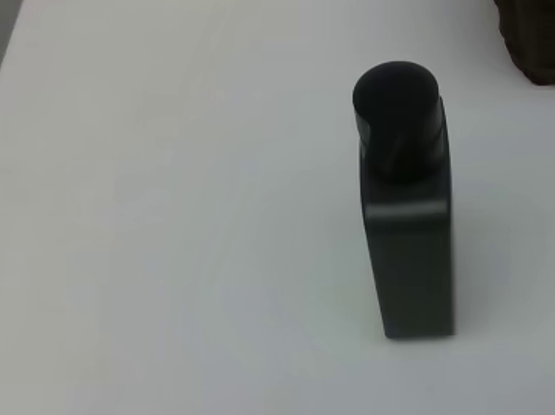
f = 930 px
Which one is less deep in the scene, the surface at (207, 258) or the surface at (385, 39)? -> The surface at (207, 258)
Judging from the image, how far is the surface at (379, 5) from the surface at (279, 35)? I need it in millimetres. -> Around 62mm
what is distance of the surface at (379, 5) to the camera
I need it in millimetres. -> Around 555mm
